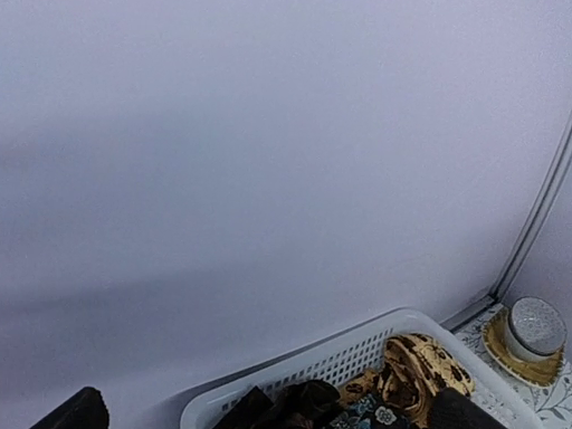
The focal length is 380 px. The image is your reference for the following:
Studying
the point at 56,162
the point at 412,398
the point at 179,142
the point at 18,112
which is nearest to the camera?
the point at 18,112

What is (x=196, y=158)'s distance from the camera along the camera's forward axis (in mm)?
228

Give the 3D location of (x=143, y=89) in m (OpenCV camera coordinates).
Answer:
(-0.076, -0.068, 0.188)

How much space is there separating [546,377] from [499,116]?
1.457 ft

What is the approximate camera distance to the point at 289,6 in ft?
0.684

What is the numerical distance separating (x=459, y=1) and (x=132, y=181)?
1.009ft

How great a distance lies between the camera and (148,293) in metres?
0.257

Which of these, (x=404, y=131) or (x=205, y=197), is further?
(x=404, y=131)

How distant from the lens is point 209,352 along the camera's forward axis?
32.7cm

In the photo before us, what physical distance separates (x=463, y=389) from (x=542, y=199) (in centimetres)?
45.5

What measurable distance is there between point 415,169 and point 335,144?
115mm

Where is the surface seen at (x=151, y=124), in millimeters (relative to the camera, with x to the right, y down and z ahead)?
(-75, -51, 201)

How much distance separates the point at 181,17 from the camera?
17.9 centimetres

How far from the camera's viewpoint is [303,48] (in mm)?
229

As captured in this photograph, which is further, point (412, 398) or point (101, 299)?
point (412, 398)

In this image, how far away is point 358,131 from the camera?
0.292 m

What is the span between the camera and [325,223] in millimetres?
325

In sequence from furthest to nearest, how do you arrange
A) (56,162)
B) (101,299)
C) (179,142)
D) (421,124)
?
1. (421,124)
2. (101,299)
3. (179,142)
4. (56,162)

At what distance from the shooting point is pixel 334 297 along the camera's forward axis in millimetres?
394

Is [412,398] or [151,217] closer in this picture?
[151,217]

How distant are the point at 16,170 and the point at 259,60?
0.505ft

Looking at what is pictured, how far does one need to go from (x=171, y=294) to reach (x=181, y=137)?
0.395 ft

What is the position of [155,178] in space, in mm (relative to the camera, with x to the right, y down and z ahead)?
(-78, -22, 219)
